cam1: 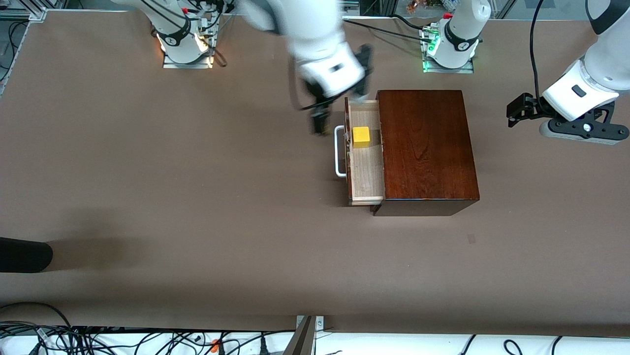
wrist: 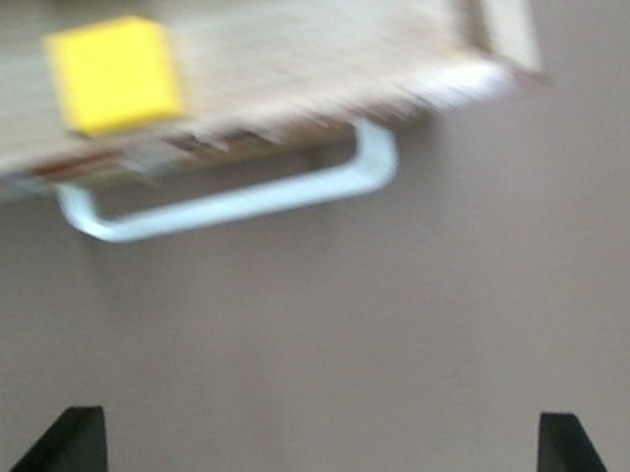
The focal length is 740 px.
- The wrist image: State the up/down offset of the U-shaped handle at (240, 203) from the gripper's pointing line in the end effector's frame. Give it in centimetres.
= 1.1 up
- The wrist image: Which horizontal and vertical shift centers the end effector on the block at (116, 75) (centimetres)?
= 11.8 to the left and 7.9 up
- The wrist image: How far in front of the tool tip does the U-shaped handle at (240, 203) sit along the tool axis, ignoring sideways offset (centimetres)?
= 23.5
